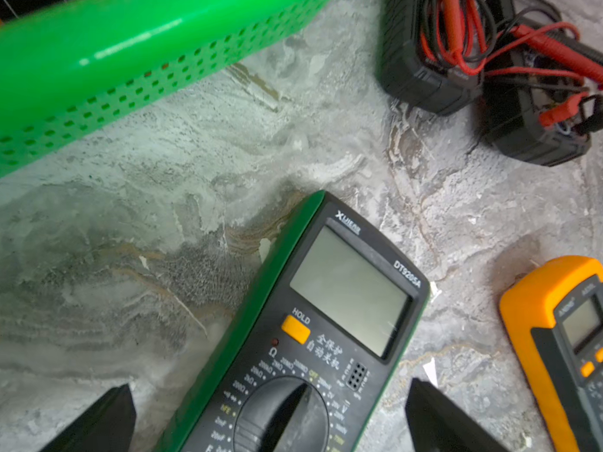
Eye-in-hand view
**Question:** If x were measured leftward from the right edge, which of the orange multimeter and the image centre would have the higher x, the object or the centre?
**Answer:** the centre

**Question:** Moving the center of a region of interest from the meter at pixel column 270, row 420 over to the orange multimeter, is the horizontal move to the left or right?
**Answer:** right

